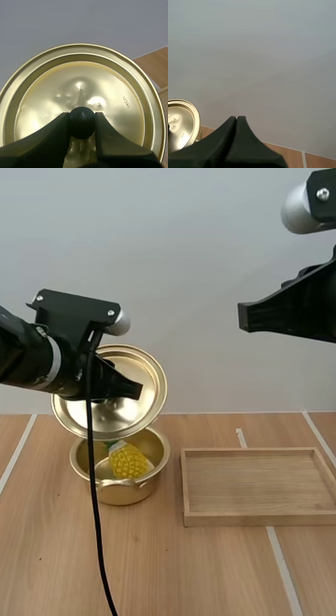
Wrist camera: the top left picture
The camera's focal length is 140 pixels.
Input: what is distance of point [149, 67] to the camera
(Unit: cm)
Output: approximately 42.6 centimetres
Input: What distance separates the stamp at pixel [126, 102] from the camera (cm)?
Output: approximately 14.1 centimetres
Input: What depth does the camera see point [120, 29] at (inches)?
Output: approximately 13.1 inches
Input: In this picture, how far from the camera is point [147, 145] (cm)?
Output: approximately 12.6 centimetres
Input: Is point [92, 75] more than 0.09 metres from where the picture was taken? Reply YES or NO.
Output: YES
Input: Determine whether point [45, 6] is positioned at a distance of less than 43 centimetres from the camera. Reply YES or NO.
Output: YES
